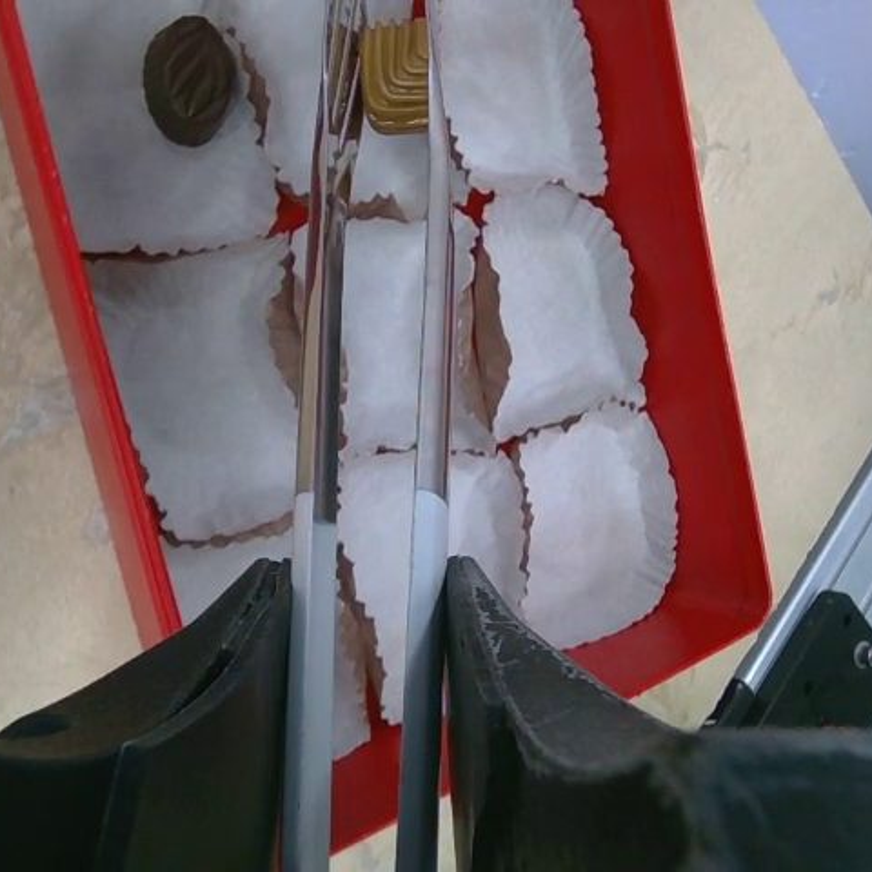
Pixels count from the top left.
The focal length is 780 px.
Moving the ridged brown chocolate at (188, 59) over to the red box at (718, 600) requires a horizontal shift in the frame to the right.
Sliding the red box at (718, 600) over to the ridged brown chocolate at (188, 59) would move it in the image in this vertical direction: up.
